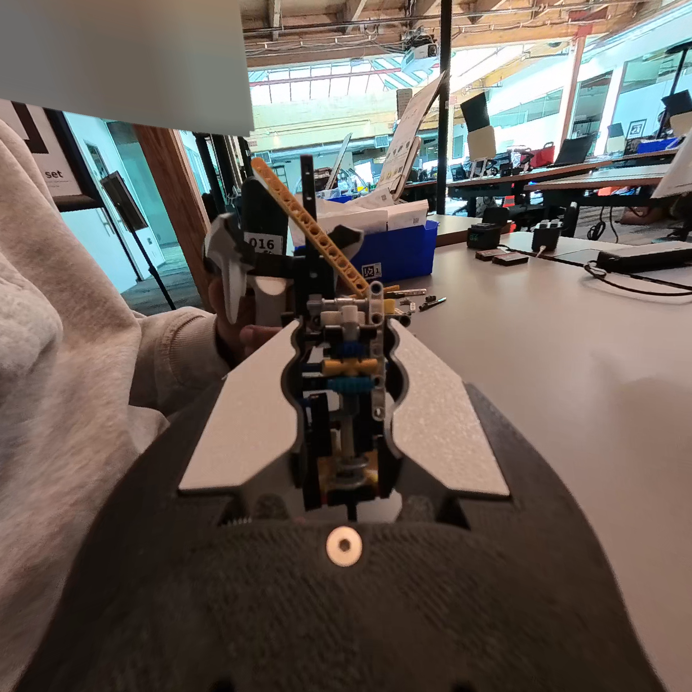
what depth is the blue bin at (404,251) at
Tell me briefly. Maybe 22.8 inches.
How far back from the spot at pixel (331,376) is the table at (524,374) along the optical axis? Tell me briefly. 6.0 inches more distance.
Of the spot at pixel (33,205) and the spot at pixel (163,280), which sits deeper in the scene? Tell me briefly. The spot at pixel (163,280), by depth.
How far apart are the table at (524,374) and the spot at pixel (366,5) in real space, point to point? Tell me briefly. I'd say 271.6 inches.
How much farther into the scene does the spot at pixel (313,318) lie than the spot at pixel (565,556)? Tell me briefly. Roughly 3.8 inches.
Any idea how far the spot at pixel (163,280) is from the blue bin at (404,251)? Tell me briefly. I get 184.2 inches.
